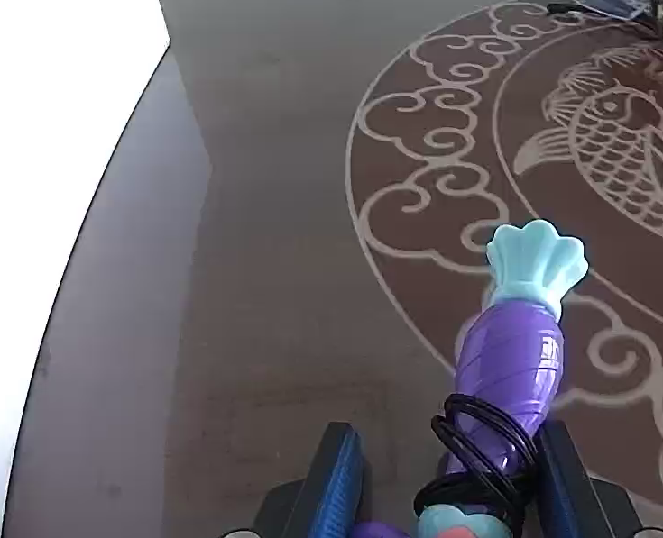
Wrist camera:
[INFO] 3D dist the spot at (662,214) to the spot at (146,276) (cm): 18
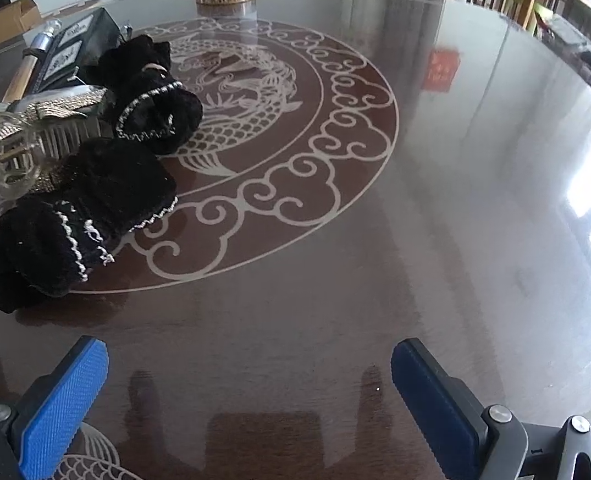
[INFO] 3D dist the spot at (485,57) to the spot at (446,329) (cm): 37
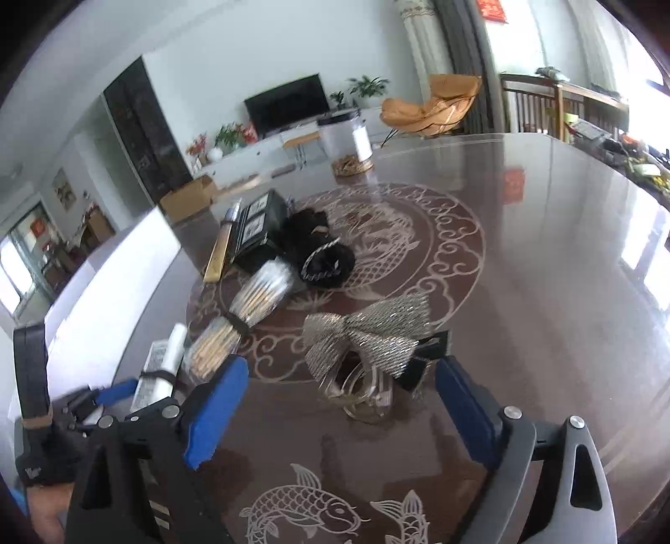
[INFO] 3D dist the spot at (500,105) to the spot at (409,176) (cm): 239
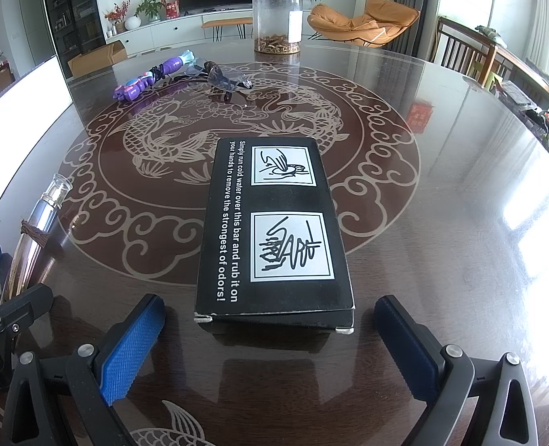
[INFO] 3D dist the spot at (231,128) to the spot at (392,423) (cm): 23
